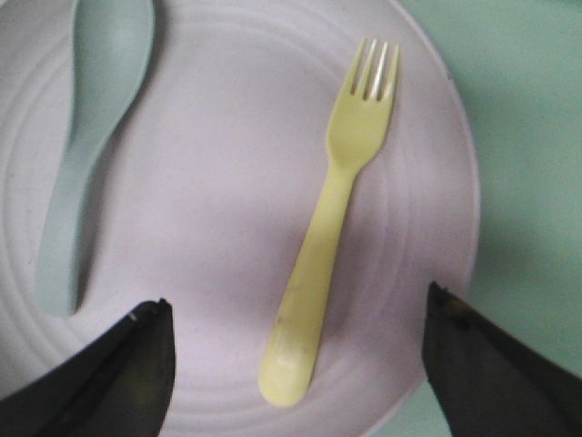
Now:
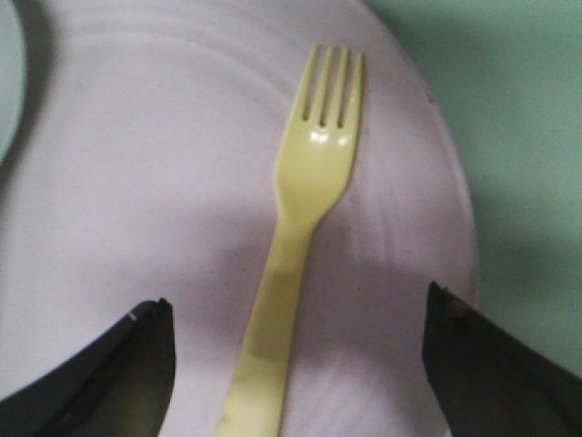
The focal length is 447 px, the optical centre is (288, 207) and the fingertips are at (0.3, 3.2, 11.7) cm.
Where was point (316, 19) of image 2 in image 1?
[366, 19]
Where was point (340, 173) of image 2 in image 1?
[378, 132]
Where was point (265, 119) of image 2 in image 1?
[320, 94]
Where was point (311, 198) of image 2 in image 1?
[354, 151]
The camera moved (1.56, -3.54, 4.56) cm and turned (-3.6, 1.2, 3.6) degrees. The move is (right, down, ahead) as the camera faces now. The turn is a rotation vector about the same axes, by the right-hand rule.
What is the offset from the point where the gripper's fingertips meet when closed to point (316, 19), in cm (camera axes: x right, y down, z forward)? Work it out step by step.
In image 1: (366, 19)
Lens distortion: small
Without the rotation = (366, 19) rotated by (3.6, -1.2, -3.6) degrees = (345, -19)
Shift in y = -19 - 19 = -38 px
Pixels from centre = -19 - 207 = -226 px
Depth = (focal length * move down - pixels from centre * move ahead) / shift = (447 * (-3.54) - (-226) * 4.56) / (-38) = (-1582.38 - (-1030.56)) / (-38) = -551.82 / (-38) = 14.5 cm
Right of the camera = (x - centre x) * depth / focal length = (316 - 288) * 14.5 / 447 = 0.9 cm
Down from the camera = (y - centre y) * depth / focal length = (19 - 207) * 14.5 / 447 = -6.1 cm
Offset = (right, down, depth) - fingertips = (0.9, -6.1, 14.5) - (0.3, 3.2, 11.7) = (0.6, -9.3, 2.8) cm
Is that point where the fingertips would close? no
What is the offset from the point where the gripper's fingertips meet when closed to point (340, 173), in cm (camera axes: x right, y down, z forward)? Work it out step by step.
In image 1: (378, 132)
Lens distortion: small
Without the rotation = (378, 132) rotated by (3.6, -1.2, -3.6) degrees = (364, 98)
Shift in y = 98 - 173 = -75 px
Pixels from centre = 98 - 207 = -109 px
Depth = (focal length * move down - pixels from centre * move ahead) / shift = (447 * (-3.54) - (-109) * 4.56) / (-75) = (-1582.38 - (-497.04)) / (-75) = -1085.34 / (-75) = 14.5 cm
Right of the camera = (x - centre x) * depth / focal length = (340 - 288) * 14.5 / 447 = 1.7 cm
Down from the camera = (y - centre y) * depth / focal length = (173 - 207) * 14.5 / 447 = -1.1 cm
Offset = (right, down, depth) - fingertips = (1.7, -1.1, 14.5) - (0.3, 3.2, 11.7) = (1.4, -4.3, 2.8) cm
Is that point where the fingertips would close? no
